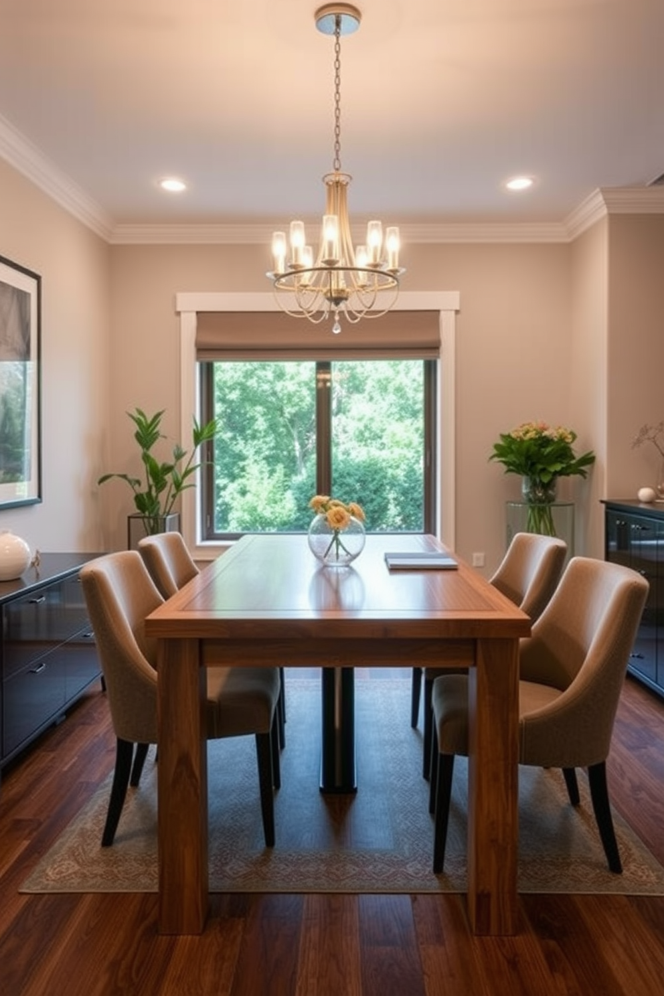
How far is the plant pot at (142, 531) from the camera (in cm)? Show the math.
Opposite edges: (127, 530), (180, 530)
True span ≈ 34.0 cm
Span in the image = 180 − 127 = 53 px
Focal length ≈ 700 px
Distance = focal length × true span ÷ span in the image = 700 × 34.0 ÷ 53 = 449.1 cm
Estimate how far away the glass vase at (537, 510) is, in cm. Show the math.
Opposite edges: (538, 481), (538, 534)
True span ≈ 33.5 cm
Span in the image = 534 − 481 = 53 px
Distance = focal length × true span ÷ span in the image = 700 × 33.5 ÷ 53 = 442.5 cm
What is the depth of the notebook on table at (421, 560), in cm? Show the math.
Opposite edges: (385, 562), (457, 561)
True span ≈ 27.0 cm
Span in the image = √((457 − 385)² + (562 − 561)²) = 72 px
Distance = focal length × true span ÷ span in the image = 700 × 27.0 ÷ 72 = 262.5 cm
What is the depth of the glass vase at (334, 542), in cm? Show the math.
Opposite edges: (307, 540), (365, 540)
True span ≈ 21.2 cm
Span in the image = 365 − 307 = 58 px
Distance = focal length × true span ÷ span in the image = 700 × 21.2 ÷ 58 = 255.9 cm
